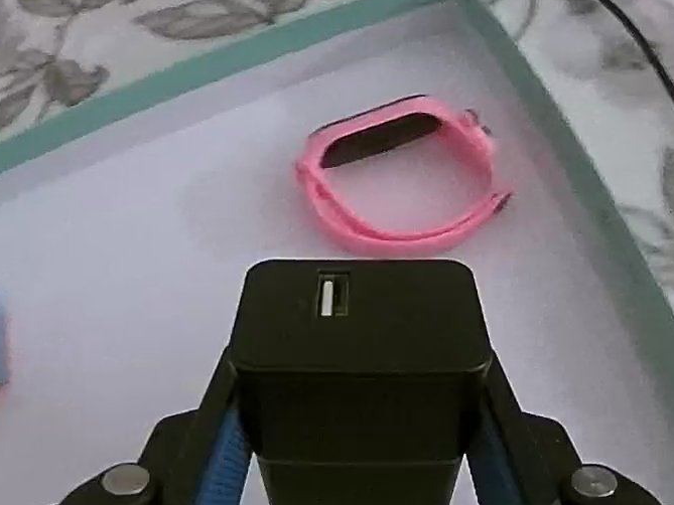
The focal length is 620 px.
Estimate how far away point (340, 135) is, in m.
0.197
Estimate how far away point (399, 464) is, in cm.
10.8
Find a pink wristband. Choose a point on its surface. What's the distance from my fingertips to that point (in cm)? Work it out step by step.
Where the fingertips would meet: at (356, 371), depth ≈ 12.9 cm
Pink wristband: at (404, 121), depth ≈ 19.9 cm
Ahead = object depth − fingertip depth = 19.9 − 12.9 = 7.0 cm
Right of the fingertips ≈ 1.6 cm
Down from the fingertips ≈ -6.2 cm
Distance = √(ahead² + right² + down²) = √(7.0² + 1.6² + (-6.2)²) = 9.5 cm
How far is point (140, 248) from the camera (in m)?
0.210
